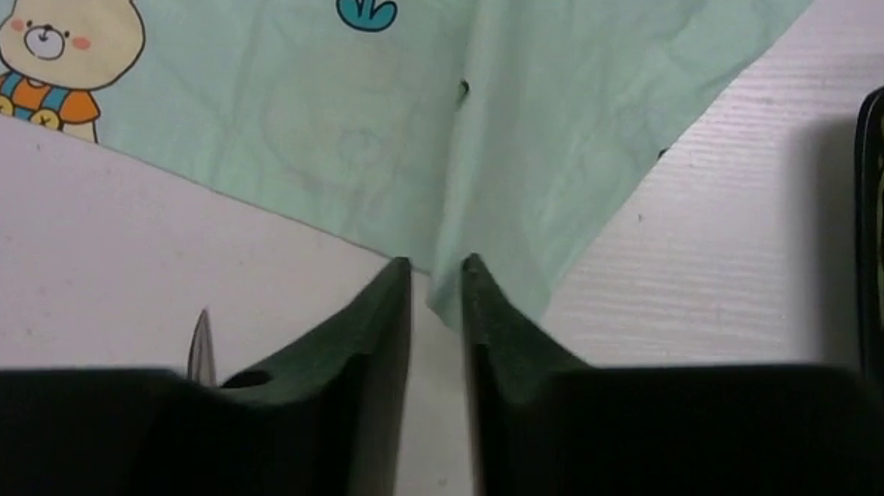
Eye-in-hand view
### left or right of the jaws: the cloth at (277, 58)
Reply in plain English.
To center on the cloth at (277, 58), the arm must translate left.

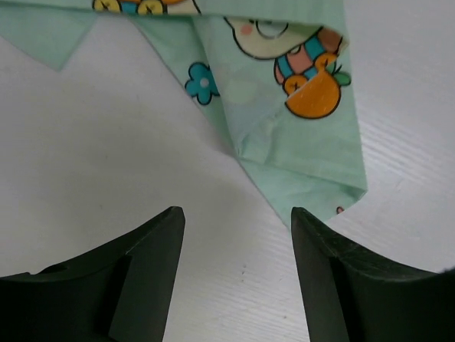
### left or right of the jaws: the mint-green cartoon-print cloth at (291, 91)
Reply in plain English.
To center on the mint-green cartoon-print cloth at (291, 91), the arm must translate right.

